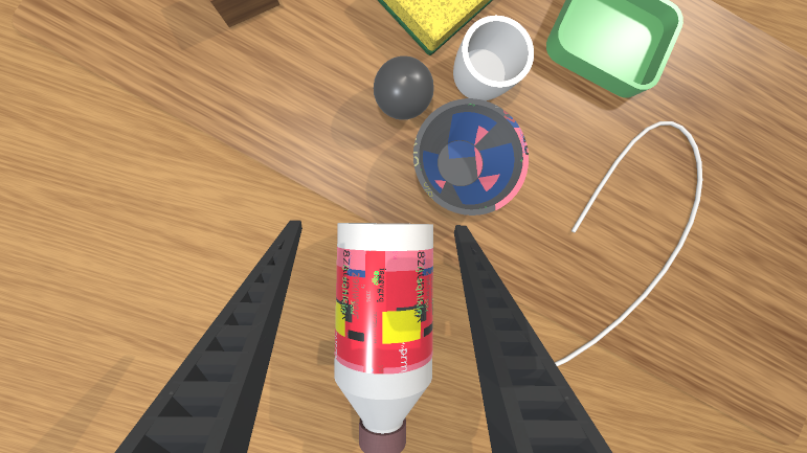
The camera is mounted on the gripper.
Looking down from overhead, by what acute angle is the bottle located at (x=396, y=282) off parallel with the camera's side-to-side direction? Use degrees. 89
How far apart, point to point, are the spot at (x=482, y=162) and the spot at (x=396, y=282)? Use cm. 12.2
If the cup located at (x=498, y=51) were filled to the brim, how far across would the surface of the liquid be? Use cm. 4.3
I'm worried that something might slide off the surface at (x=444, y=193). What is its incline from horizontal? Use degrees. 55
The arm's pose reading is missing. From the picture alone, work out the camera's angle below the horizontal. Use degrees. 83
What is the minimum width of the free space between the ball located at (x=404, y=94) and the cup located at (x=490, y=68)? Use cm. 2.1
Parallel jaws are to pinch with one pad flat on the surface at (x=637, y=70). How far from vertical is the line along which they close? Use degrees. 0
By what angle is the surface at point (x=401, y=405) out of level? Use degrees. 39
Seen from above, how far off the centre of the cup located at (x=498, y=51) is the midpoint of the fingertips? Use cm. 14.5
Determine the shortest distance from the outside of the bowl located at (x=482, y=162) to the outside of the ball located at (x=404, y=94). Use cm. 0.7
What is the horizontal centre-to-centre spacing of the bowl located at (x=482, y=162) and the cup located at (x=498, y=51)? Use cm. 7.4
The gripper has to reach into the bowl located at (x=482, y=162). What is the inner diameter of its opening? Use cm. 7.3
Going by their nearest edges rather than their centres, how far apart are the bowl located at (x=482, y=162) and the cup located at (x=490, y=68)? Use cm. 0.9
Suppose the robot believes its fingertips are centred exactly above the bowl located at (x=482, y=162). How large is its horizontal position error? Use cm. 8.1
